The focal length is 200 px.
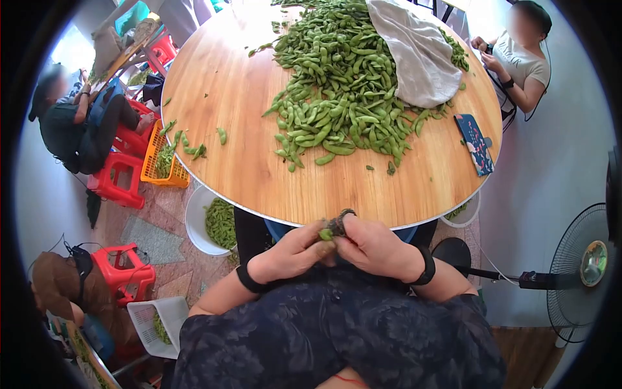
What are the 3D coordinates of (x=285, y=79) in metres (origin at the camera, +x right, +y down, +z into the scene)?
(-0.075, -0.269, 0.394)

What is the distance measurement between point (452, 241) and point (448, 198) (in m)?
0.988

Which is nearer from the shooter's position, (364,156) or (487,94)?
(364,156)

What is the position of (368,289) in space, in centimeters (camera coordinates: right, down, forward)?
(6.9, 13.0, 25.1)

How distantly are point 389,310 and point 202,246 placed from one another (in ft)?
2.464

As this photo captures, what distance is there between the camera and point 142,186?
43.96 inches

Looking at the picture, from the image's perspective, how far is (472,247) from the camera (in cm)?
105.0

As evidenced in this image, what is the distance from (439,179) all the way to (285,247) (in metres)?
0.325

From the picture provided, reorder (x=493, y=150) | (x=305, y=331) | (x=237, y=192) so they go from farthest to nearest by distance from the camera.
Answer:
(x=493, y=150) → (x=237, y=192) → (x=305, y=331)

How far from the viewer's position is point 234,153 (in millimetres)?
358

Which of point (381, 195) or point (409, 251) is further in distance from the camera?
point (381, 195)

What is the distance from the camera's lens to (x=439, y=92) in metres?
0.361

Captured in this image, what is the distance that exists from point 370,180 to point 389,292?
0.196 m

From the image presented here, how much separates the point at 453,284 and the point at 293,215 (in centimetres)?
30.7

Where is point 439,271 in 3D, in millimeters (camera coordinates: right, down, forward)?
(194, 120, 260)

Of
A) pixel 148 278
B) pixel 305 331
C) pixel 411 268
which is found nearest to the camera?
pixel 305 331

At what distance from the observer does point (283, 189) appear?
0.346m

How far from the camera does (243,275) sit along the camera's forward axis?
10.80 inches

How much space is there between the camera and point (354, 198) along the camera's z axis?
0.345 metres

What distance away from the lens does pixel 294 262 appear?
25.6 centimetres

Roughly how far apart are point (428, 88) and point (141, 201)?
178.8 centimetres

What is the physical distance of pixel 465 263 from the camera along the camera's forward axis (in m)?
1.021

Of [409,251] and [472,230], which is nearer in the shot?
[409,251]
